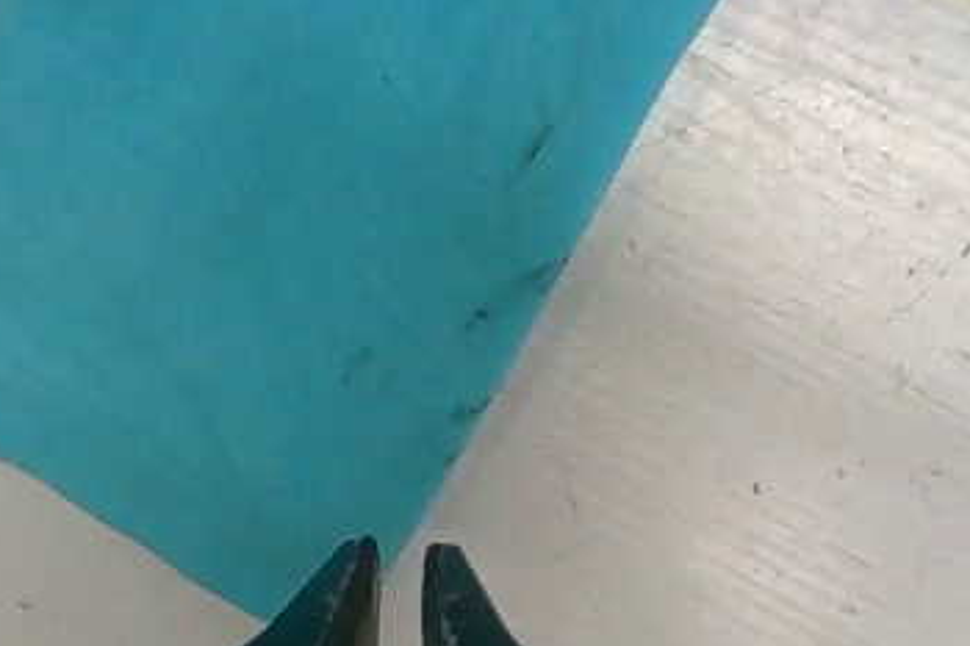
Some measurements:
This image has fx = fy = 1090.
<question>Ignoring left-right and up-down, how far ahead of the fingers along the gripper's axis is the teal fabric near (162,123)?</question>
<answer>0.09 metres</answer>
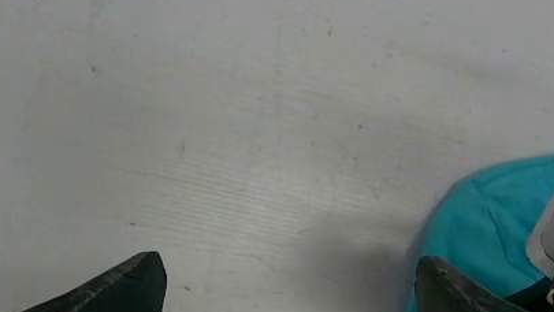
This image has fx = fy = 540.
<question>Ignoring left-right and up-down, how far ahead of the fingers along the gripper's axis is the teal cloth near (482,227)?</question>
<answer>0.13 metres</answer>
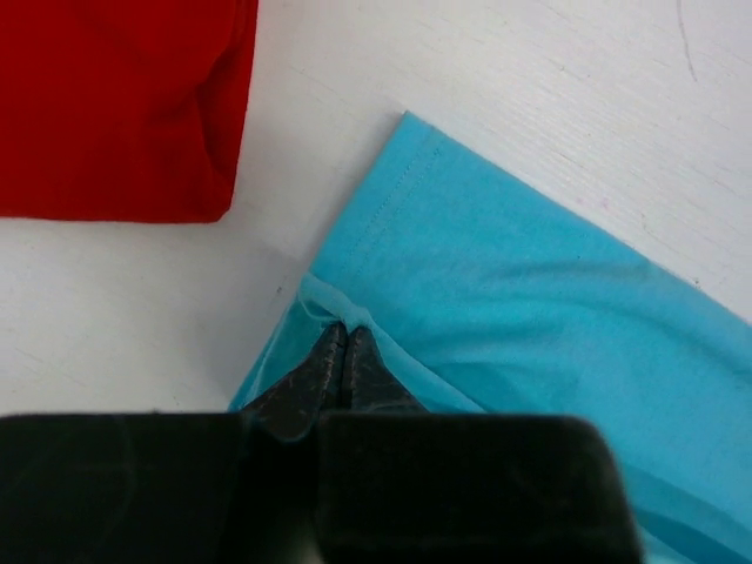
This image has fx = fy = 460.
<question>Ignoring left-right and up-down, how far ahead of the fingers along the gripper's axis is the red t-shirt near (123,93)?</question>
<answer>0.06 metres</answer>
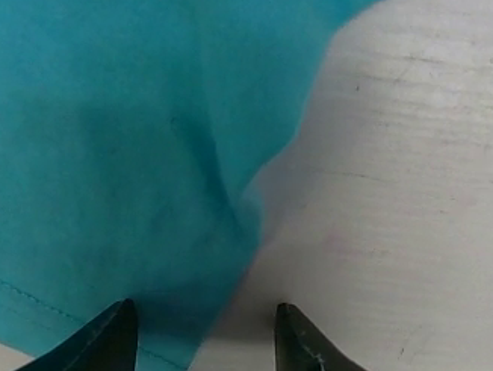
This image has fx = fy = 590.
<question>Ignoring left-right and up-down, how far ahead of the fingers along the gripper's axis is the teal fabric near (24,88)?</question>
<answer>0.02 metres</answer>
